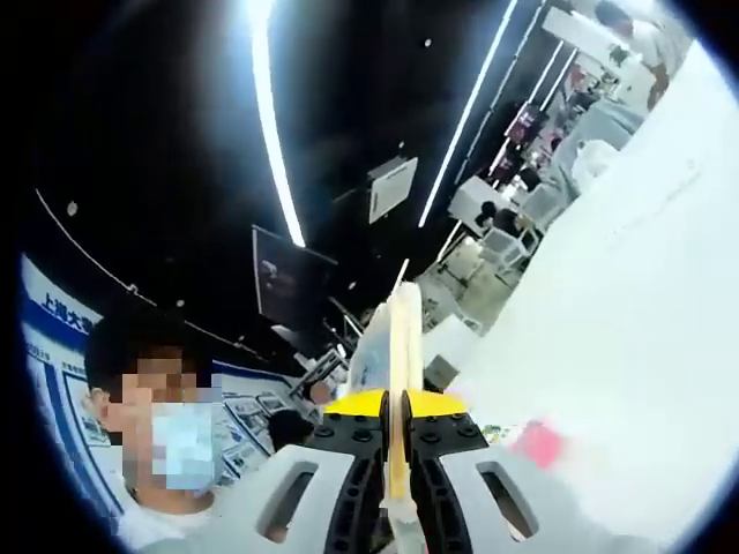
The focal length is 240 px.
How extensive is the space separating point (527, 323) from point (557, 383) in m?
0.17

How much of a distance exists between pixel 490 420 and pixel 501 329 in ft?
0.78

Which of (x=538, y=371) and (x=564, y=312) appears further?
(x=564, y=312)

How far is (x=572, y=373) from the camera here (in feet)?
0.49

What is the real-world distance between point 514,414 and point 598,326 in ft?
0.36

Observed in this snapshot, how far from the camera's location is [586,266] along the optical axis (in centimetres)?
25.1

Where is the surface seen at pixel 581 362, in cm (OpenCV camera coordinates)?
(15.0, 6.5, 14.5)

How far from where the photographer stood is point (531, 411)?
0.523 feet

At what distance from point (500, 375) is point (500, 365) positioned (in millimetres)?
27

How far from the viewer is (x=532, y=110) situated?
226.8 centimetres

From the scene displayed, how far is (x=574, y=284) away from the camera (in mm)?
253

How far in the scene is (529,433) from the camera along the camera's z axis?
13.9 centimetres

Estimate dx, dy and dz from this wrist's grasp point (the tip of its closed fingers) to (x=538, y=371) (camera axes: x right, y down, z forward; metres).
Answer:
(0.132, 0.033, 0.072)

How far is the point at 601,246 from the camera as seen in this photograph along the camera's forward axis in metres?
0.23

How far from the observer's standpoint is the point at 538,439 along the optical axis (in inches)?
4.90

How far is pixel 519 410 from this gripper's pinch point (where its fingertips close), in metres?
0.13

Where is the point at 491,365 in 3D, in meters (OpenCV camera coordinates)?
(0.143, 0.122, 0.324)

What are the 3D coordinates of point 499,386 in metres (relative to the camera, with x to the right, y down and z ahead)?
(0.124, 0.122, 0.249)

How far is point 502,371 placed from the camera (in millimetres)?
273

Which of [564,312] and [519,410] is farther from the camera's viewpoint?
[564,312]

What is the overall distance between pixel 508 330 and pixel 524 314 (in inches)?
1.52

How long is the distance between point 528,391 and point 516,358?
8.4 cm
